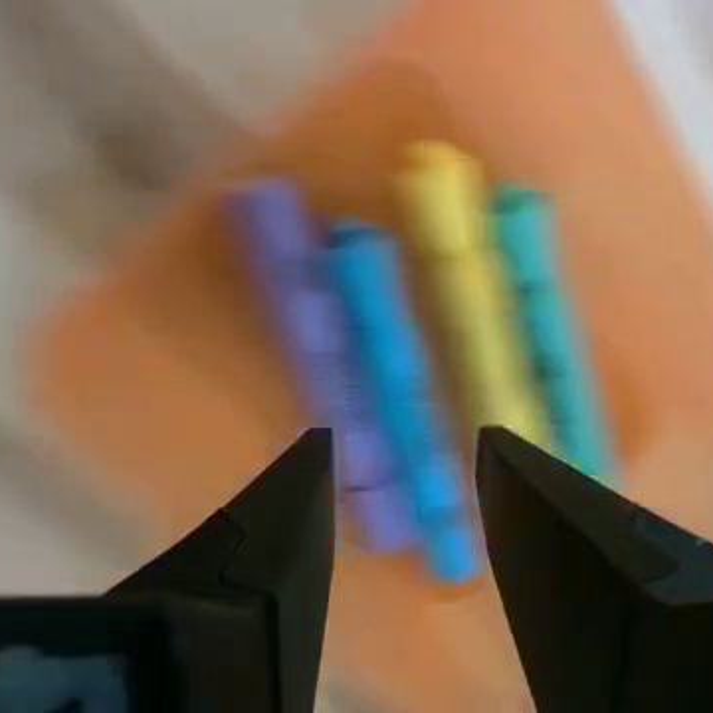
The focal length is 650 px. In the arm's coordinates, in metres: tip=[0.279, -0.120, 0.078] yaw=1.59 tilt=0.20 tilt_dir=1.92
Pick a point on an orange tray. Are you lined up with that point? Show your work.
Orange tray: at (123, 357)
Where the gripper would land: (341, 343)
Gap right in the picture: about -0.062 m
Gap up in the picture: about -0.004 m
Picture right, in the arm's axes = (cos(yaw), sin(yaw)) = (cos(1.59), sin(1.59)) = (-0.019, 1.000)
Picture up, in the arm's axes = (-sin(yaw), cos(yaw)) = (-1.000, -0.019)
Move = gap right * picture right + gap up * picture up = -0.062 * (-0.019, 1.000) + (-0.004) * (-1.000, -0.019) = (0.005, -0.062) m
New position = tip + move = (0.279, -0.120) + (0.005, -0.062) = (0.284, -0.182) m
Distance to move = sqrt(0.005^2 + (-0.062)^2) = 0.062 m
Lined up (within 0.02 m)? 0.062 >= 0.02, so no
